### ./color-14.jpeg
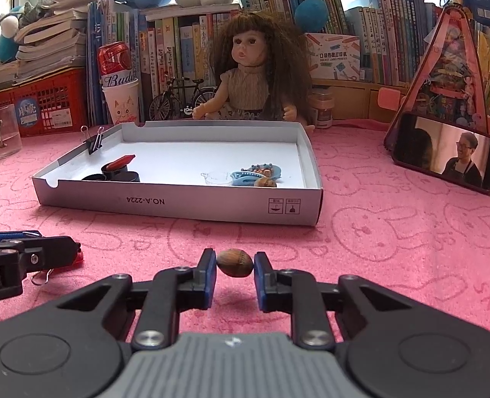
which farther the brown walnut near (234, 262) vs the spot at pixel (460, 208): The spot at pixel (460, 208).
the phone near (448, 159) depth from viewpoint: 31.9 cm.
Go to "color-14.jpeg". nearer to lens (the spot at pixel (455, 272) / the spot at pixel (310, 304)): The spot at pixel (310, 304).
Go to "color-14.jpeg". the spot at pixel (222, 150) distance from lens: 40.5 cm.
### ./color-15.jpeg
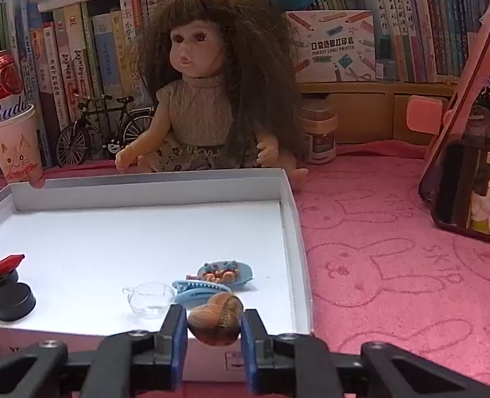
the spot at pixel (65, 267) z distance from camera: 30.4 cm.
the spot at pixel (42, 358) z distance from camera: 7.4 cm.
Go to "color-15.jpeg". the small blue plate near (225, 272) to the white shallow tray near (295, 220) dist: 6.4 cm.
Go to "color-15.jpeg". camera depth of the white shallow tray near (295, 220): 29.6 cm.
